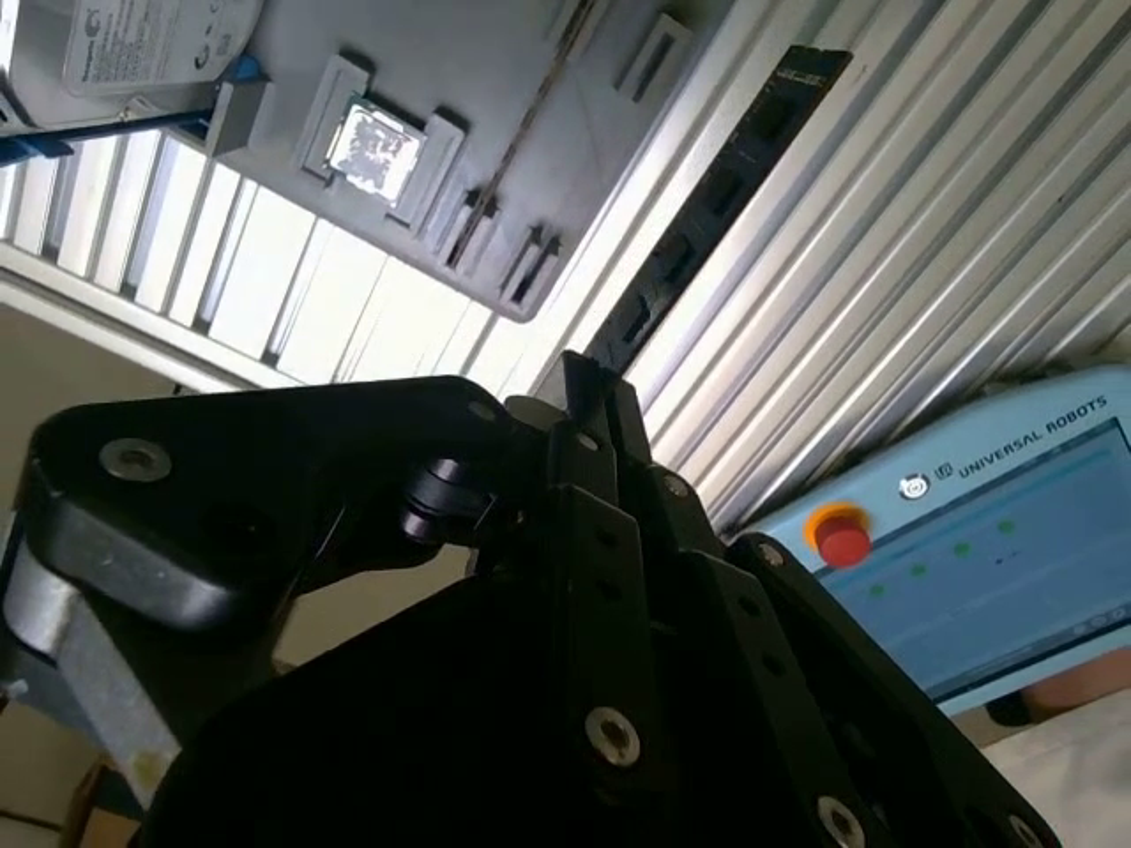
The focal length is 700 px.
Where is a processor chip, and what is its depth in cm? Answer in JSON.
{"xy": [375, 151], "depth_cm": 31.7}
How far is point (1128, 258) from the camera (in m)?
0.36
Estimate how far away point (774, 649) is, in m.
0.08
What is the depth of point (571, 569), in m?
0.08
